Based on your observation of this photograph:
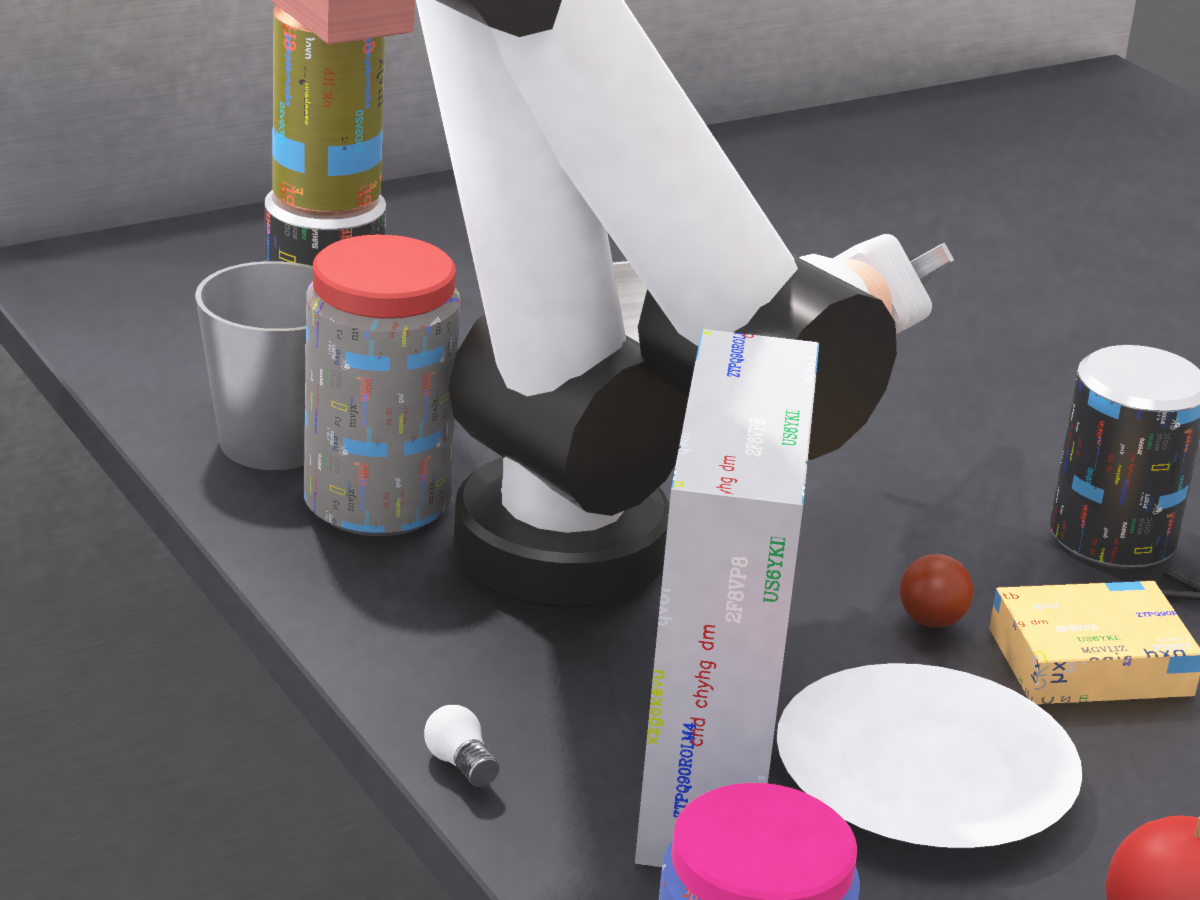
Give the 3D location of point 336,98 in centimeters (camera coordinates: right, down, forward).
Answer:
(-15.5, -20.7, 147.3)

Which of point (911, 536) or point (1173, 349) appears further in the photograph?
point (1173, 349)

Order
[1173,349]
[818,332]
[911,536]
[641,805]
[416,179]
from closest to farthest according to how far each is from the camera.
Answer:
[641,805] < [818,332] < [911,536] < [1173,349] < [416,179]

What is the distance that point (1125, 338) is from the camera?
169.4cm

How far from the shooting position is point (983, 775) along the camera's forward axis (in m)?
1.247

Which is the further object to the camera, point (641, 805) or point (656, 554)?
point (656, 554)

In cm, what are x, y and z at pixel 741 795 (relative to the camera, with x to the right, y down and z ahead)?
(6.0, 14.7, 106.8)

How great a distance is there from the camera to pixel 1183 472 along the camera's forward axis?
1410 mm

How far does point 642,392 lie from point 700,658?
241 millimetres

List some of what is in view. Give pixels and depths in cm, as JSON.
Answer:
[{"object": "bulb", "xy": [461, 743], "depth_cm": 121.1}, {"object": "can", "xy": [1127, 456], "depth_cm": 139.5}]

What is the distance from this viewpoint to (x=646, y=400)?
4.343ft

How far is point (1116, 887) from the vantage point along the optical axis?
1.124 meters

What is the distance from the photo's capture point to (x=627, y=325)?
1648 millimetres

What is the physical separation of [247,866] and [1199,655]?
100.5 cm

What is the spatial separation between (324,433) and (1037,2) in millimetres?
956

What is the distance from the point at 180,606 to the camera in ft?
6.289

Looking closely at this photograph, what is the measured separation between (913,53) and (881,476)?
2.122 ft

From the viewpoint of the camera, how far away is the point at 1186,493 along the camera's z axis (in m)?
1.425
